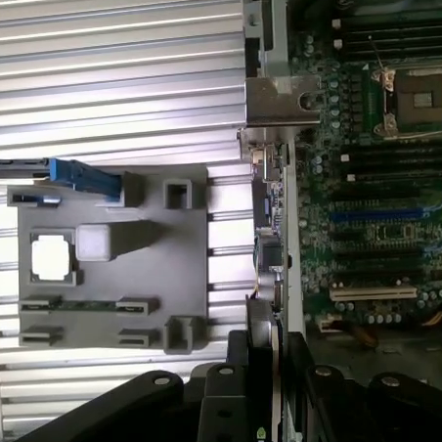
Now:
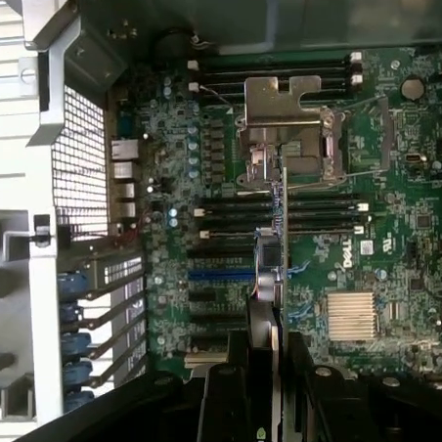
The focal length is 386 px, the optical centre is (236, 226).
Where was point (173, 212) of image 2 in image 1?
[318, 160]
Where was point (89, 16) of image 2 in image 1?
out of view
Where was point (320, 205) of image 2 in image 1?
out of view
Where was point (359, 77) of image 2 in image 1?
out of view
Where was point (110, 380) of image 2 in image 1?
[297, 300]
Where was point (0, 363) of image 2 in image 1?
[151, 305]
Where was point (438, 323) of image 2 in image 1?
out of view
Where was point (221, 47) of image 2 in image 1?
[359, 8]
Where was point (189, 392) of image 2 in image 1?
on the gripper
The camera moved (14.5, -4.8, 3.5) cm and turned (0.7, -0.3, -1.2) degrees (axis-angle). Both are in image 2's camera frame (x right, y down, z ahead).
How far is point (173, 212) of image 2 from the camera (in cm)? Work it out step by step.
Same point in image 1: (318, 160)
Lens distortion: small
Corrected for the turn = (318, 160) rotated by (-0.7, 0.3, 1.2) degrees = (321, 167)
Shift in x = 321 − 173 = 148 px
Pixels from centre = 321 − 236 = 85 px
Depth = (focal length × move right − pixels from centre × move ahead) ÷ shift = (386 × 14.5 − 85 × 3.5) ÷ 148 = (5597 − 297.5) ÷ 148 = 5299.5 ÷ 148 = 35.8 cm
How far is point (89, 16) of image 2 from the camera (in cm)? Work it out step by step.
Same point in image 1: out of view, so can't triangulate
Estimated depth ≈ 24.5 cm
